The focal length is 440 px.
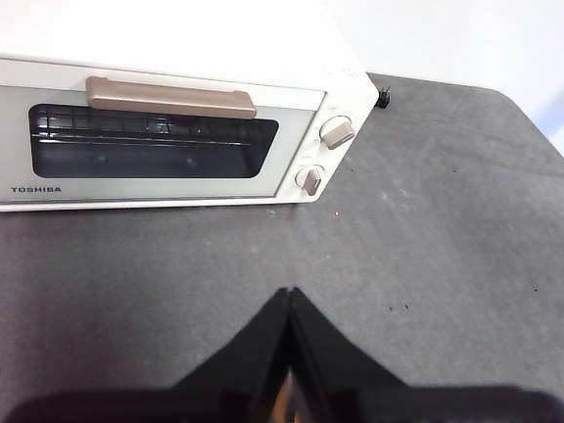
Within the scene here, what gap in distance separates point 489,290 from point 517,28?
660 mm

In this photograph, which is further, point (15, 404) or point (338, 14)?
point (338, 14)

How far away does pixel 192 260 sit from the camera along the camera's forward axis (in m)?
0.501

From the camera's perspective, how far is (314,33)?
49.0 centimetres

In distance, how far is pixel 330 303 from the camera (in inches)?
20.73

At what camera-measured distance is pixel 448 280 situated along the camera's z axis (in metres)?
0.620

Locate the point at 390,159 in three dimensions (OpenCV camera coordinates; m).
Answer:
(0.186, -0.090, 0.764)

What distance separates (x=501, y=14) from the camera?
0.934 meters

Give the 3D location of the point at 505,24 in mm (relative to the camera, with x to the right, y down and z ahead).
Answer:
(484, -404, 962)

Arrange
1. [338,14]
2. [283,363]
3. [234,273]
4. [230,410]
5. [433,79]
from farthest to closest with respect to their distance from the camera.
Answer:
[433,79] > [338,14] > [234,273] > [283,363] > [230,410]

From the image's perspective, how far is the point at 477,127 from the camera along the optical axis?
945 millimetres

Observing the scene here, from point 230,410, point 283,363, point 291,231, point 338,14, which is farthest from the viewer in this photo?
point 338,14

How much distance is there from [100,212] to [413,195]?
1.542ft

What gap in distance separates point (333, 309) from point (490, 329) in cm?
22.7

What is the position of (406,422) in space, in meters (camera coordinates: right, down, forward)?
(0.014, 0.024, 0.051)

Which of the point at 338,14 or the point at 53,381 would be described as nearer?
the point at 53,381

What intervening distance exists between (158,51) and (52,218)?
0.227 metres

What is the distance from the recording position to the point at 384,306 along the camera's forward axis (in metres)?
0.549

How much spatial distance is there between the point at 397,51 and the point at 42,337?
83.2cm

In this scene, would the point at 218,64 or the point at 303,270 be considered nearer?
the point at 218,64

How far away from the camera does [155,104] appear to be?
349mm

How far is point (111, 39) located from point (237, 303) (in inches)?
11.14

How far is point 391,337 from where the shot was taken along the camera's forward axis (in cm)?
52.4
